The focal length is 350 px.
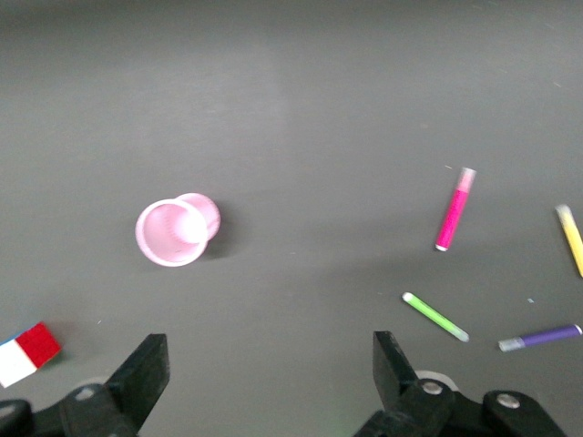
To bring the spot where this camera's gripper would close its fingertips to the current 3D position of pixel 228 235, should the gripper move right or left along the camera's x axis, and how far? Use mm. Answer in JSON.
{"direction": "left", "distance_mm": 95}

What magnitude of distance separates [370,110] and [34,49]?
49.6 centimetres

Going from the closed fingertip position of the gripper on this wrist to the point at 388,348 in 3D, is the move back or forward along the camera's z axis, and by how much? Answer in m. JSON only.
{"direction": "back", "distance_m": 0.033}

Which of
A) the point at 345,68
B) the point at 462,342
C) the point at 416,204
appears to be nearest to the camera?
the point at 345,68

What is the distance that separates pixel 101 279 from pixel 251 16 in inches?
18.50

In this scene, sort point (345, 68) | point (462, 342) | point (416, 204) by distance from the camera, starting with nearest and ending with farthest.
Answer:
point (345, 68), point (416, 204), point (462, 342)

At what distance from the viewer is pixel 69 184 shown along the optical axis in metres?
0.544

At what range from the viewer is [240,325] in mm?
591

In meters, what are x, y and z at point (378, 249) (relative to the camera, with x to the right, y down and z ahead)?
(0.135, 0.044, 0.566)

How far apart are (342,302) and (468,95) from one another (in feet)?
1.226

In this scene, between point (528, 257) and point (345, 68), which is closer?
point (345, 68)

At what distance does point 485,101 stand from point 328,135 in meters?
0.239

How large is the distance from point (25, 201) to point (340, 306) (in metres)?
0.528

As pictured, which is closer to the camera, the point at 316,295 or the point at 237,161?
the point at 237,161

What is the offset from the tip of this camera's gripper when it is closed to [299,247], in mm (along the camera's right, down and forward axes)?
(18, -23, 401)

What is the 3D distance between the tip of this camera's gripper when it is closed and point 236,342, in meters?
0.464

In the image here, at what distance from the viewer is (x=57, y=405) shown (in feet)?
0.341

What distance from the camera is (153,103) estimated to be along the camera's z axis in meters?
0.521

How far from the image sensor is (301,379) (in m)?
0.611

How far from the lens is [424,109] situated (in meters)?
0.523

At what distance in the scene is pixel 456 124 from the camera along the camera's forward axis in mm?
528

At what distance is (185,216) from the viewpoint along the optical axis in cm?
54.9

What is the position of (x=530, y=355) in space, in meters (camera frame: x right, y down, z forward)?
(0.407, 0.230, 0.603)

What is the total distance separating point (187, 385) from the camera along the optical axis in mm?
614

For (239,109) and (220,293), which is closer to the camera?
(239,109)

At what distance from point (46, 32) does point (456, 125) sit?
0.612 m

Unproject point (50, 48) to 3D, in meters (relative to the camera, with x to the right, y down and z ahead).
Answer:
(-0.352, -0.251, 0.506)
